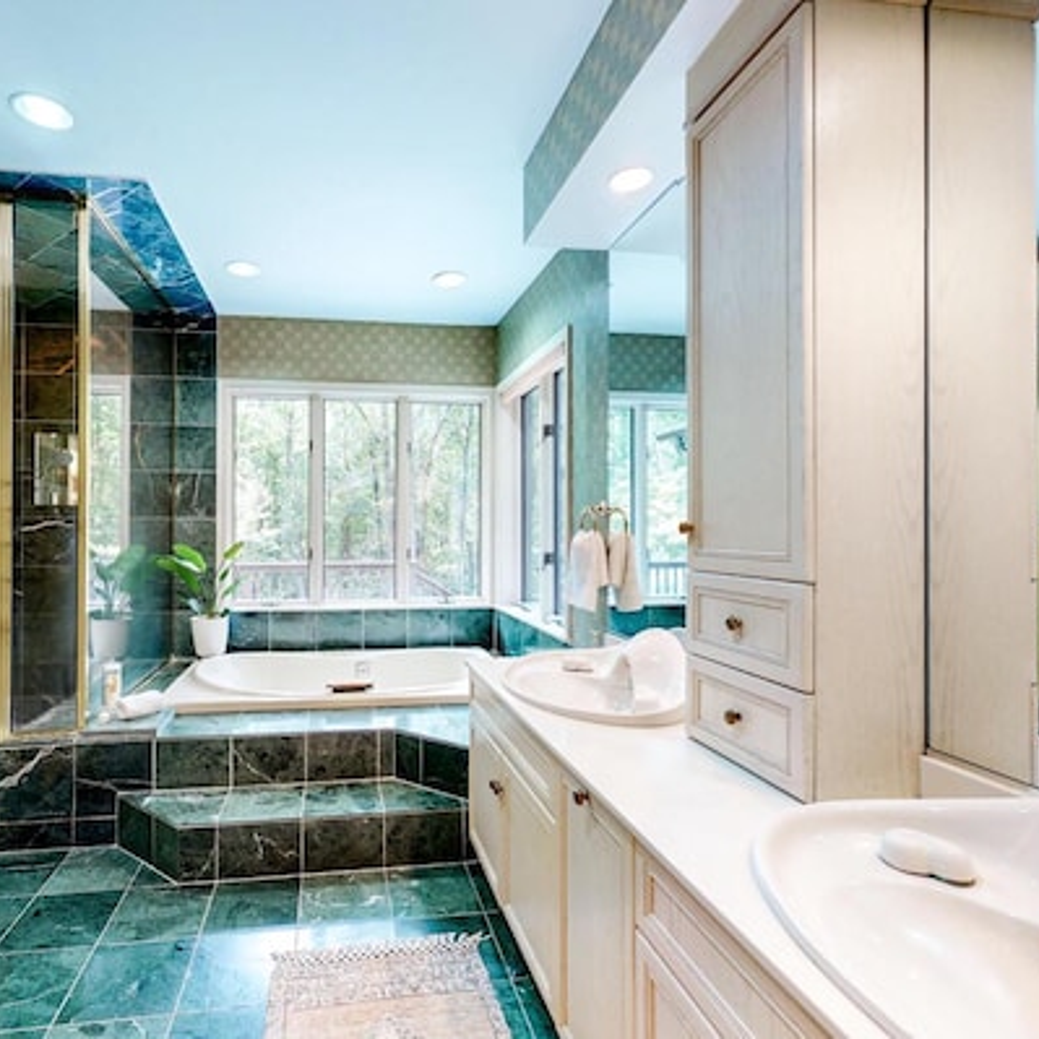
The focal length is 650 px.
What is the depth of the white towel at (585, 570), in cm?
231.6
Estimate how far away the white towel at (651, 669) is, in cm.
180.1
